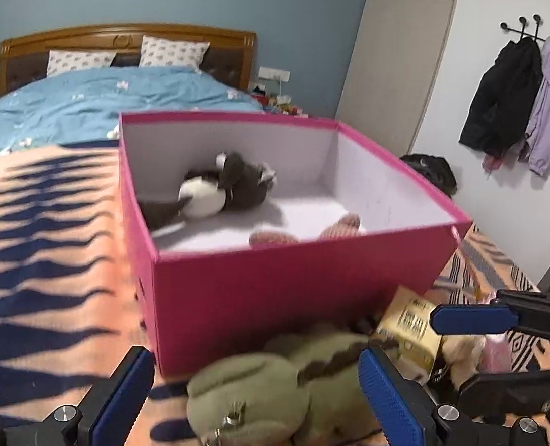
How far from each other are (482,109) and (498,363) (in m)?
1.474

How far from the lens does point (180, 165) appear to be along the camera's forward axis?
1.118ft

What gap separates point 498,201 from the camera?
1330 millimetres

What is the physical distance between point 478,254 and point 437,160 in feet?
4.150

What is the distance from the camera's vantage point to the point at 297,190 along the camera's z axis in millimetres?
430

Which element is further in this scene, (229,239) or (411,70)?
(411,70)

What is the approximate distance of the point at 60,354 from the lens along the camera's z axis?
0.526 ft

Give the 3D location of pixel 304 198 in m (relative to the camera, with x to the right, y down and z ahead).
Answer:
(0.039, -0.033, 0.416)

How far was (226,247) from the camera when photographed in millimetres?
295

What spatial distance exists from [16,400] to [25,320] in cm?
6.8

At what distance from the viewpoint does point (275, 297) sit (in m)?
0.168

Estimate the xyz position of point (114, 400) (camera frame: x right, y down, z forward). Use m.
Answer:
(-0.044, 0.048, 0.067)

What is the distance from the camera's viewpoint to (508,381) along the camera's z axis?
0.256 ft

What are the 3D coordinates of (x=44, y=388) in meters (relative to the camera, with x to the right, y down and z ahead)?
(-0.148, 0.100, 0.136)

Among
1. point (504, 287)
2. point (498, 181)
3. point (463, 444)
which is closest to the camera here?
point (463, 444)

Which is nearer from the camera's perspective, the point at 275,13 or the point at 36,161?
the point at 36,161

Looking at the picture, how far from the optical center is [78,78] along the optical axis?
1.257 m

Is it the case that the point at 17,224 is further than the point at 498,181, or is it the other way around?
the point at 498,181

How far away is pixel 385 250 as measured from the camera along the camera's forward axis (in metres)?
0.194

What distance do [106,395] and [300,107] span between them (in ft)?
8.343

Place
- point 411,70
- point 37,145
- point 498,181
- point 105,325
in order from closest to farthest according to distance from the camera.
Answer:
point 105,325
point 37,145
point 498,181
point 411,70

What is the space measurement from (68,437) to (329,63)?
2615 mm

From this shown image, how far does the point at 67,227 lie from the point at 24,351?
15.4 centimetres
